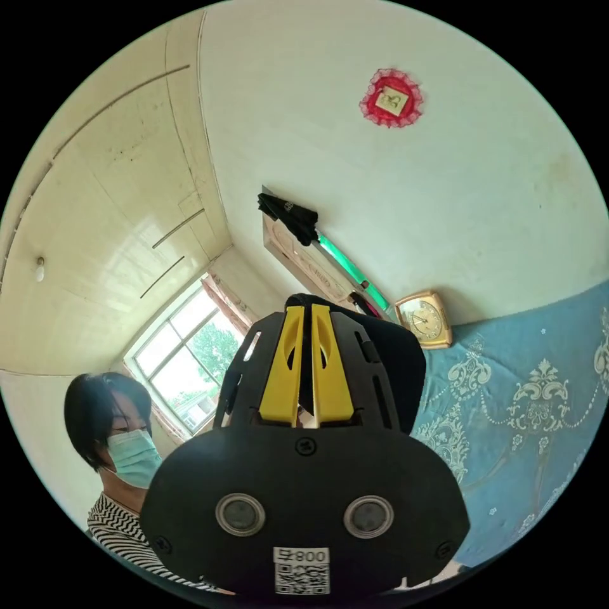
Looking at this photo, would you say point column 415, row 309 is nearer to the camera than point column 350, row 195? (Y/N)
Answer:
N
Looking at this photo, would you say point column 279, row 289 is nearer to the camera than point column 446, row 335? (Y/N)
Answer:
N
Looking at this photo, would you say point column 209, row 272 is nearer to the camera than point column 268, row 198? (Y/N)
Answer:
N
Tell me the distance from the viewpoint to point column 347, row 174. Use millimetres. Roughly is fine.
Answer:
837 millimeters
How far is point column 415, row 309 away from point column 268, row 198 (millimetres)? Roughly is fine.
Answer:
1554 millimeters
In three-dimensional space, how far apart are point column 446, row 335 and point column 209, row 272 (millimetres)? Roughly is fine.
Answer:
4155 millimeters
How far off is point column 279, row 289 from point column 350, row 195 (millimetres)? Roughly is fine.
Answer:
2779 millimeters
